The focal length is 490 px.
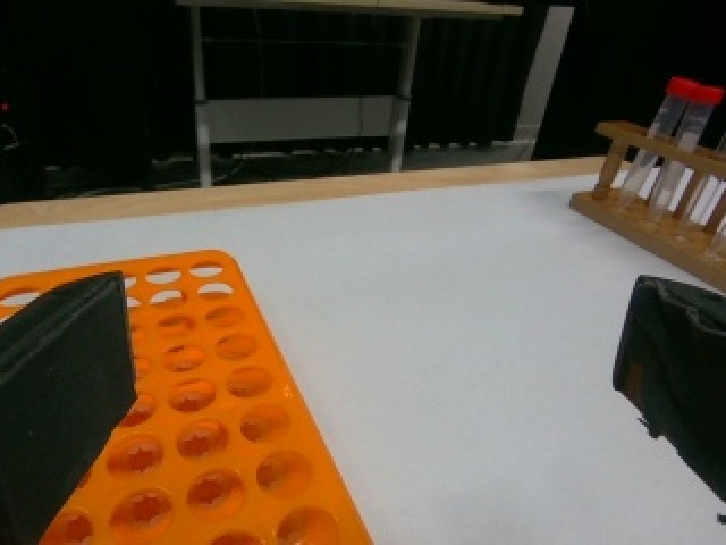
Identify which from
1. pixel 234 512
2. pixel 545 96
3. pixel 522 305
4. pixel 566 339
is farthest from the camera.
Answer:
pixel 545 96

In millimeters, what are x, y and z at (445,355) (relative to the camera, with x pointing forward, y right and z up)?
(297, 49, -49)

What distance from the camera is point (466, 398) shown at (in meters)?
0.269

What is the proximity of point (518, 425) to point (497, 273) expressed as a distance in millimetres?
153

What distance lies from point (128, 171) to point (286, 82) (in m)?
0.722

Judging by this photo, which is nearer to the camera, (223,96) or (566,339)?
(566,339)

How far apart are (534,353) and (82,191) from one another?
1882mm

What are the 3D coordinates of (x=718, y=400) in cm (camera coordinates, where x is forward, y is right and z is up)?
(7.2, 4.9, -1.8)

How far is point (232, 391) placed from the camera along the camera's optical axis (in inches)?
7.68

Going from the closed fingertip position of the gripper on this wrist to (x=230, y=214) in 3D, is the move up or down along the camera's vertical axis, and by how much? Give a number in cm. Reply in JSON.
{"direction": "up", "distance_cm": 5.8}

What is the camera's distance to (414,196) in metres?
0.497

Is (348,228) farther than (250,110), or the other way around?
(250,110)

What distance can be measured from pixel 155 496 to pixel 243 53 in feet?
6.322

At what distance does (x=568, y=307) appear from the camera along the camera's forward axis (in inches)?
14.06

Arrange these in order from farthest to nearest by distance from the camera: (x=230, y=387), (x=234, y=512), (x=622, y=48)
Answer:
1. (x=622, y=48)
2. (x=230, y=387)
3. (x=234, y=512)

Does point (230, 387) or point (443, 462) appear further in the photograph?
point (443, 462)

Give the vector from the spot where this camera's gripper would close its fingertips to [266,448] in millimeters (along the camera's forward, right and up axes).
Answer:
(55, -35, -53)

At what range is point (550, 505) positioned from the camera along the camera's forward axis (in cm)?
22.0

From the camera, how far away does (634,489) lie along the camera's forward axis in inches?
9.18

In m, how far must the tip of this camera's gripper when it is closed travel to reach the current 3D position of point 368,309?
0.216

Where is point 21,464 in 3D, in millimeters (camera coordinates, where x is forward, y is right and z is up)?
(57, -42, -24)

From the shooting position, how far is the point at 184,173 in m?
2.017

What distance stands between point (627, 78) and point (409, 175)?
3.212 feet

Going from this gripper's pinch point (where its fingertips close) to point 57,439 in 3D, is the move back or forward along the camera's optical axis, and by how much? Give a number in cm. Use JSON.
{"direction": "back", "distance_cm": 5.0}

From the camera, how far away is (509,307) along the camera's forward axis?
1.144 feet

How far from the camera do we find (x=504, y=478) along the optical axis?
229 millimetres
